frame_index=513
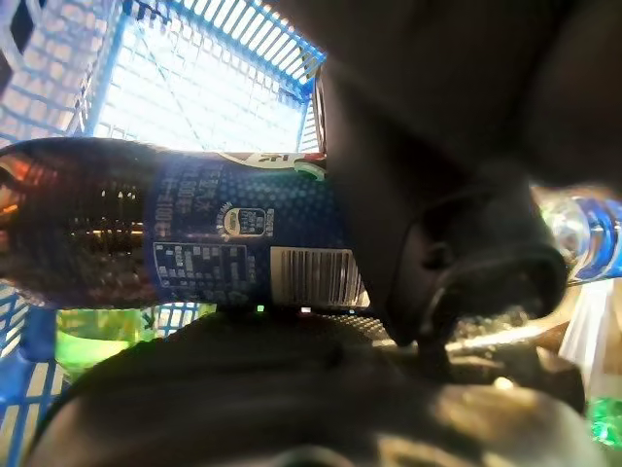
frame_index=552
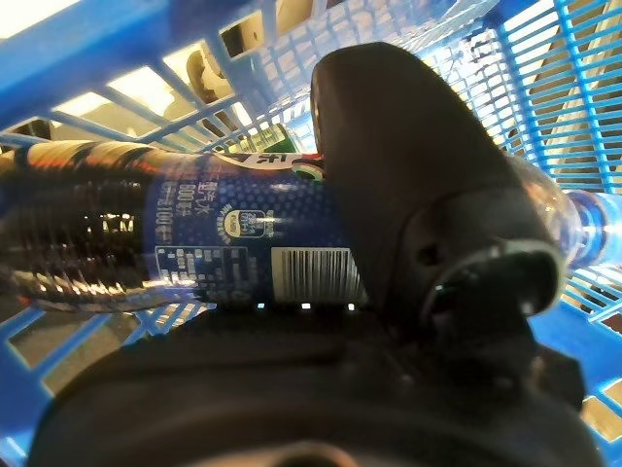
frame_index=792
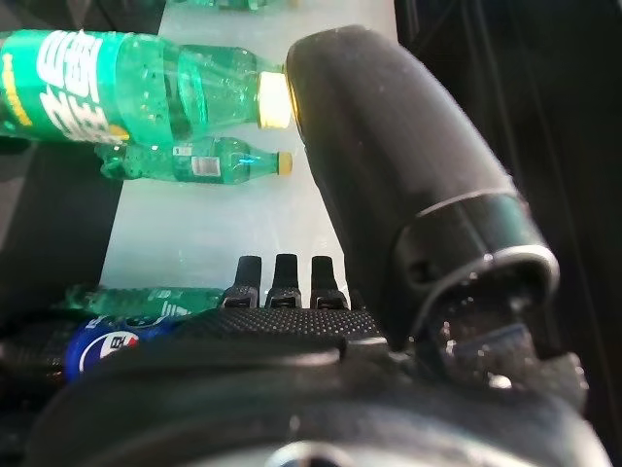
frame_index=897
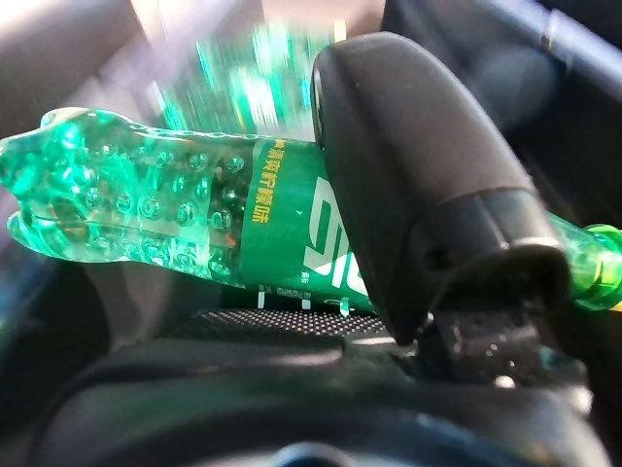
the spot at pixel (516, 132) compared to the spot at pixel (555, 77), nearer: The spot at pixel (555, 77)
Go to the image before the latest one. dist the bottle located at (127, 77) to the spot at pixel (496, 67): 0.262 m
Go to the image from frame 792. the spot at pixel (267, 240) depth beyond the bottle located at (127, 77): 0.165 m
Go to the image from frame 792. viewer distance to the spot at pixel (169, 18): 0.371 m
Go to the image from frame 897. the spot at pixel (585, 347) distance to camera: 0.226 m
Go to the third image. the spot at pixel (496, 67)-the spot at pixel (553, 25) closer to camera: The spot at pixel (553, 25)
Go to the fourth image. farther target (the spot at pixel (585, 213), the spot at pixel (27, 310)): The spot at pixel (585, 213)
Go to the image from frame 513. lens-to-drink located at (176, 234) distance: 0.068 m
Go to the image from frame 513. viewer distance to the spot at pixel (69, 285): 0.072 m
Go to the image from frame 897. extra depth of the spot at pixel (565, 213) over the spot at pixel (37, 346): 0.075 m
